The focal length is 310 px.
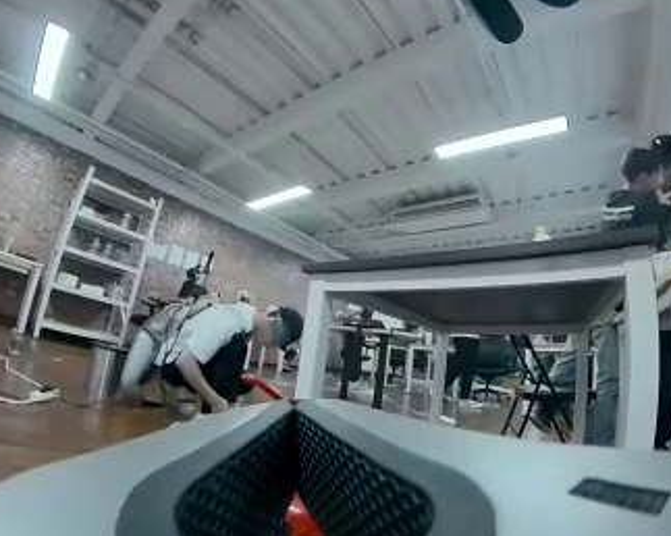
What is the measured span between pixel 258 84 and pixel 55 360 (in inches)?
125.10

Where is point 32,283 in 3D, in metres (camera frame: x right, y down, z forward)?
(-3.129, 0.229, 2.414)

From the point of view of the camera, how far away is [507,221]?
4.870m

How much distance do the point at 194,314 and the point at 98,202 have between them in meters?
3.021

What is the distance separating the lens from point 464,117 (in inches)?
122.25

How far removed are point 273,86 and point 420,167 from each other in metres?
2.155

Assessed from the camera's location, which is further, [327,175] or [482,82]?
[327,175]

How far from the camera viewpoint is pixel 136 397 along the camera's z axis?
1652 mm

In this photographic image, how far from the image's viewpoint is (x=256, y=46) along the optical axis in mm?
2387

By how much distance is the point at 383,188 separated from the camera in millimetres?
4281

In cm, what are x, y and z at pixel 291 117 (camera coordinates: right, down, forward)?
(-43.3, -156.8, 301.8)

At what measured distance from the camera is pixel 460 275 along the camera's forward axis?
64.4cm

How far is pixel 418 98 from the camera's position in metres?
2.925

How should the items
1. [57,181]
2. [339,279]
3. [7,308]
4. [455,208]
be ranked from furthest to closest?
[455,208], [57,181], [7,308], [339,279]

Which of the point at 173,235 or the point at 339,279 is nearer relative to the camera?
the point at 339,279

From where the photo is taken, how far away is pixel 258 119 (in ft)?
11.173

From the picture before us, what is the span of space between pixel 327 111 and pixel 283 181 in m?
1.719

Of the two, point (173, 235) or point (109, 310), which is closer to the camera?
point (109, 310)

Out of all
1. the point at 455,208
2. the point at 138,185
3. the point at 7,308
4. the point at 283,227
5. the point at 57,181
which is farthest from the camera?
the point at 283,227

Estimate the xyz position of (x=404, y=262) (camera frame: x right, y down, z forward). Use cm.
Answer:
(15.7, -1.1, 71.8)

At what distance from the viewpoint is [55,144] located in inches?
111.80

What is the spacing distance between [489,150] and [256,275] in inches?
163.91

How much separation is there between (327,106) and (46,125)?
347.1 centimetres
